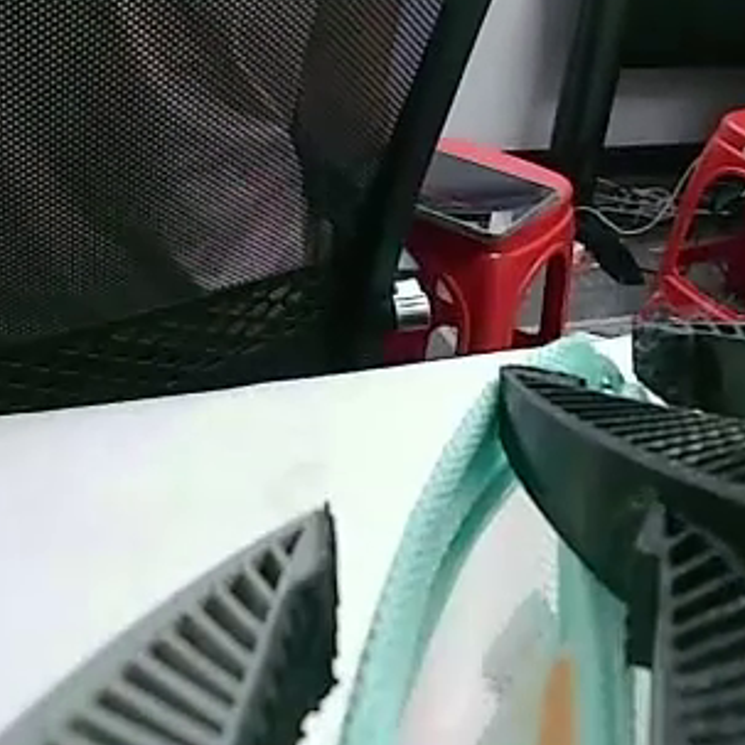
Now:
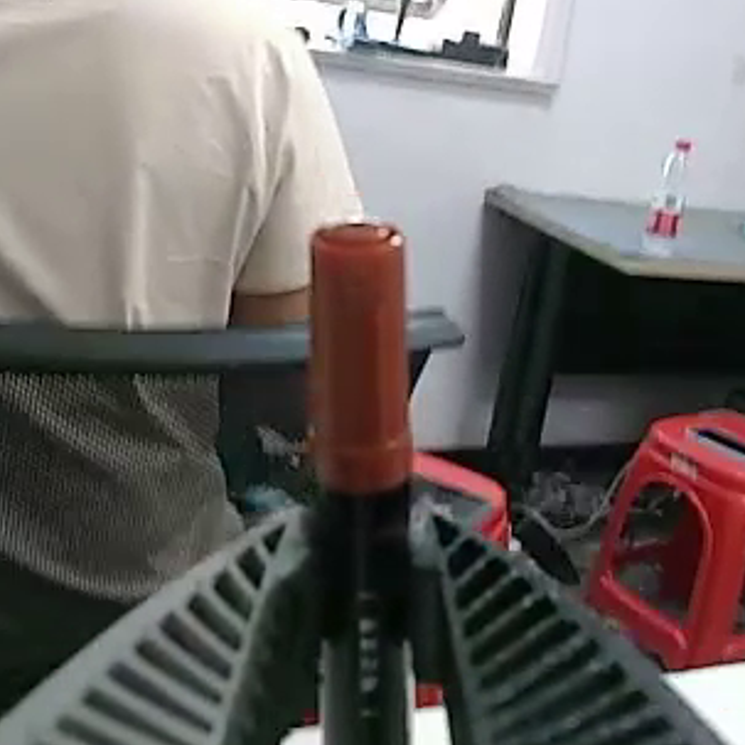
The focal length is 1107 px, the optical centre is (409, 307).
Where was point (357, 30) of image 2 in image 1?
out of view
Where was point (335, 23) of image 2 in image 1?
out of view
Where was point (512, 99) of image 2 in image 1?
out of view
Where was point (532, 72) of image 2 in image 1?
out of view
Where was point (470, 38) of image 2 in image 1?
out of view
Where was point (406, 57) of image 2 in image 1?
out of view
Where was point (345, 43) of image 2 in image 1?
out of view
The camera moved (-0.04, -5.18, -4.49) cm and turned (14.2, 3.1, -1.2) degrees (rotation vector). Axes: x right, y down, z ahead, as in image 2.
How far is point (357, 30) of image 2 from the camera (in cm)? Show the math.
Match in image 1: out of view, so can't triangulate
Estimated depth ~ 230.6 cm
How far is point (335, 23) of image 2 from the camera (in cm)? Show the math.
Match in image 1: out of view, so can't triangulate
Estimated depth ~ 229.1 cm
